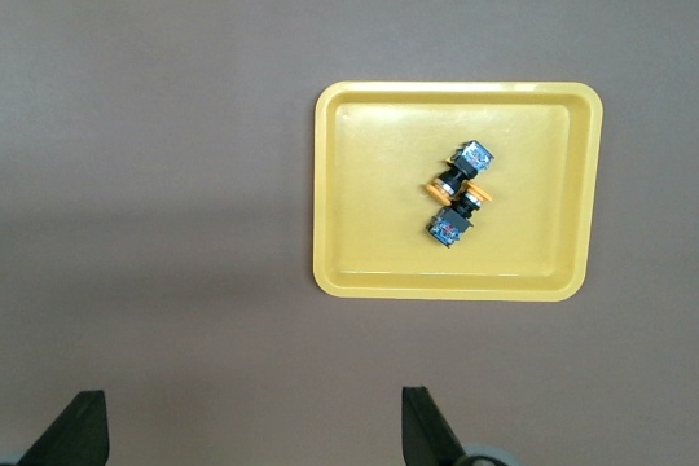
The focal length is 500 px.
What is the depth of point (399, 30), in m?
0.599
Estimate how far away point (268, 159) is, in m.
0.634
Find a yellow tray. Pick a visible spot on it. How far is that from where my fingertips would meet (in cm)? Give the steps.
Where the fingertips would meet: pixel (254, 396), depth ≈ 16.4 cm
Yellow tray: pixel (386, 135), depth ≈ 62.1 cm
Ahead = object depth − fingertip depth = 62.1 − 16.4 = 45.7 cm
Right of the fingertips ≈ 13.3 cm
Down from the fingertips ≈ -15.8 cm
Distance = √(ahead² + right² + down²) = √(45.7² + 13.3² + (-15.8)²) = 50.1 cm
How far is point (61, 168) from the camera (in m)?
0.651
